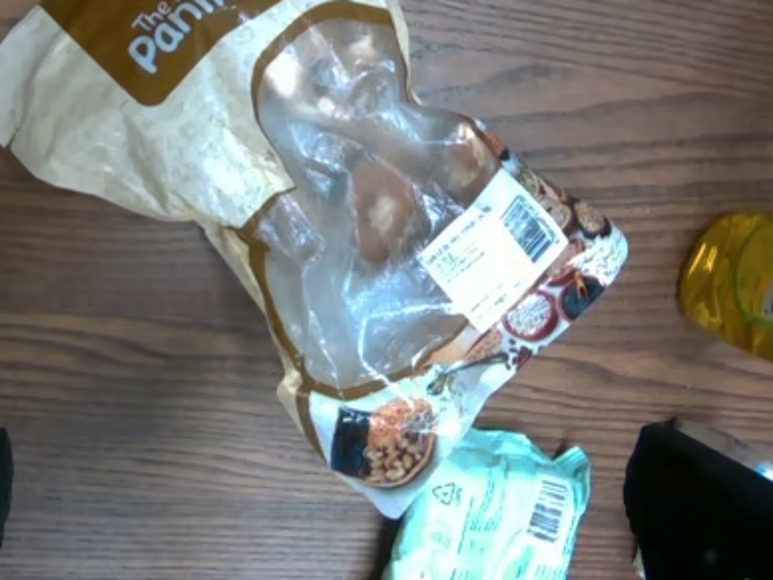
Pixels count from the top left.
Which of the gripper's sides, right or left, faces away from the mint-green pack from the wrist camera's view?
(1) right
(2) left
2
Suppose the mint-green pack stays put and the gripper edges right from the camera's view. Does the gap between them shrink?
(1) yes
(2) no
1
